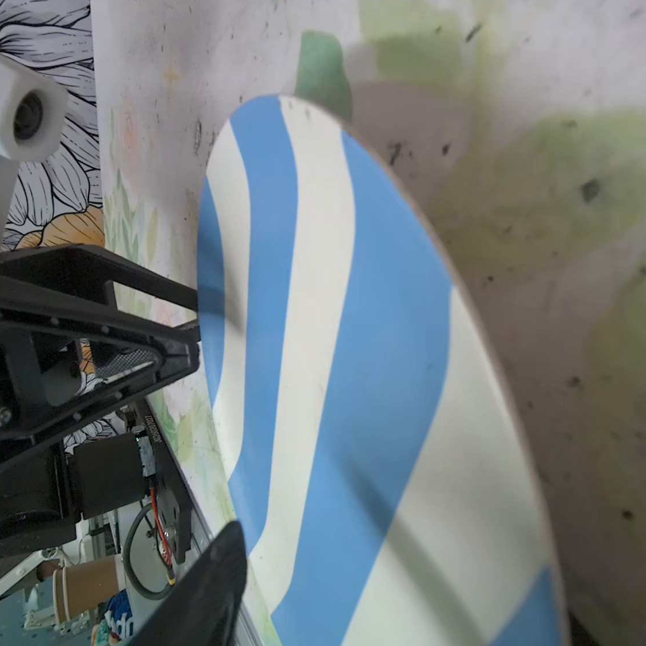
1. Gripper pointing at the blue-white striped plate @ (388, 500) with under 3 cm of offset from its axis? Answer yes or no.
yes
